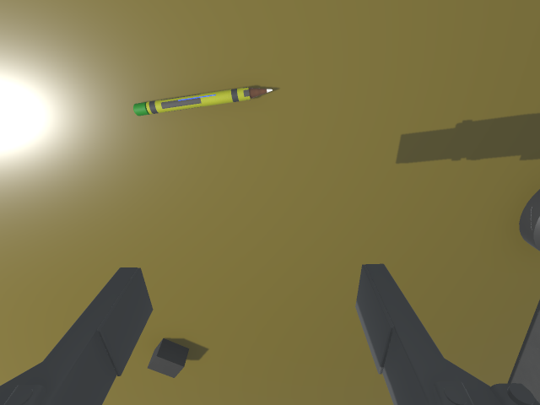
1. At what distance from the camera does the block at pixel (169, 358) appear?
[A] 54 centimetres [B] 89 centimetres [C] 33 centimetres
[C]
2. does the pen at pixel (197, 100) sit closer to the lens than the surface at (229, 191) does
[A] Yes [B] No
[A]
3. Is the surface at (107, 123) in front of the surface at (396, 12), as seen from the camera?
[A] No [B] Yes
[A]
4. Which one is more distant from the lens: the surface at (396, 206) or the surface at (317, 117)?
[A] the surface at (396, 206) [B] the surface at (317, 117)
[A]
